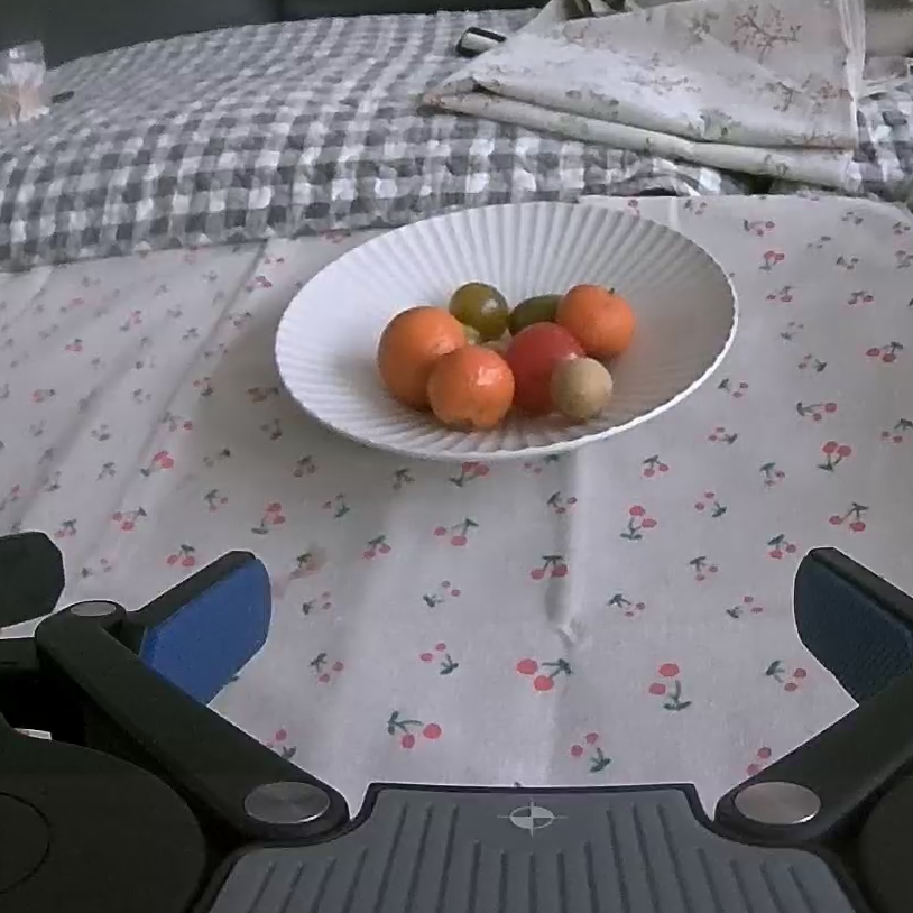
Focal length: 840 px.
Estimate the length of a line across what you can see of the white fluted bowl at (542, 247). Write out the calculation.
True size: about 21.4 cm
Edge pixels: (276, 362), (736, 300)
Size in pixels = sqrt((736 - 276)^2 + (362 - 300)^2) = 464 px
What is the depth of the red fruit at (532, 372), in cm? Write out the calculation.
True size: about 3.9 cm
Edge pixels: (514, 404), (559, 327)
Size in pixels = sqrt((559 - 514)^2 + (404 - 327)^2) = 89 px
Depth = focal length * true size / size in pixels = 840 * 3.9 / 89 = 36.8 cm
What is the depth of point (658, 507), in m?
0.333
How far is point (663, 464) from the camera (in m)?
0.355
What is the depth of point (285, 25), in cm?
96.1
